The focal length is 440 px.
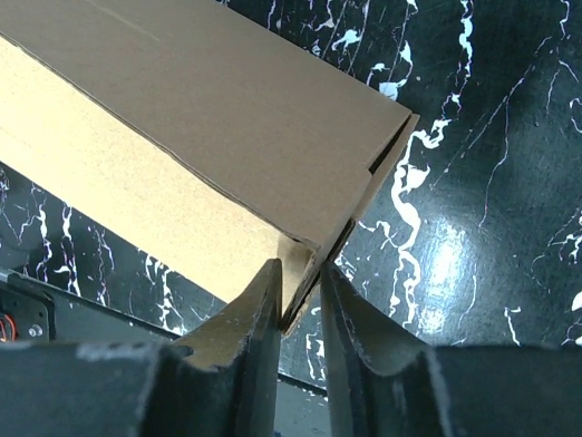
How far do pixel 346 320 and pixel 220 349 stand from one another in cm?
2.9

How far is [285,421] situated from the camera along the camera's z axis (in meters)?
0.41

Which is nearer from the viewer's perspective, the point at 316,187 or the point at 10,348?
the point at 10,348

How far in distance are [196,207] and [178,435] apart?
0.417 ft

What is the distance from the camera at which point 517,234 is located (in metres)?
0.29

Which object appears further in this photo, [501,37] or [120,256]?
[120,256]

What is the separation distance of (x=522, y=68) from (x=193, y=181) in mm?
228

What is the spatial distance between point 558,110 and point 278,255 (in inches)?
8.72

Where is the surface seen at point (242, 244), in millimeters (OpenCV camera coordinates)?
(-18, 9, 160)

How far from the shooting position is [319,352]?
37.7 centimetres

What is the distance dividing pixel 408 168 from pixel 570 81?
0.11 meters

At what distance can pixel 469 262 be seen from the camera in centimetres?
31.1

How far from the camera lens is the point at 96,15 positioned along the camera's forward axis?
0.716 ft

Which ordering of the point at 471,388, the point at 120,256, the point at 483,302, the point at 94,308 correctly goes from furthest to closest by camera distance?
the point at 94,308
the point at 120,256
the point at 483,302
the point at 471,388

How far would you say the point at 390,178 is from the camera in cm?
31.8

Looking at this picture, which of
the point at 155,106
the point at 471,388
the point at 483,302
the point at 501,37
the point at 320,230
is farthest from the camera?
the point at 483,302

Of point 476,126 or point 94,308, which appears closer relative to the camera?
point 476,126

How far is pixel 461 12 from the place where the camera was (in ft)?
0.90

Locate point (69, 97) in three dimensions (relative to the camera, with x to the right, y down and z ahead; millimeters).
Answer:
(-85, -47, 169)

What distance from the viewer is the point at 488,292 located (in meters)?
0.31

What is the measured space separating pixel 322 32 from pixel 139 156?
200 millimetres

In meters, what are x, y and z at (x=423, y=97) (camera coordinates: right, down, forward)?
(0.091, -0.083, 0.296)

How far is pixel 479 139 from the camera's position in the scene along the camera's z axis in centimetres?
28.9
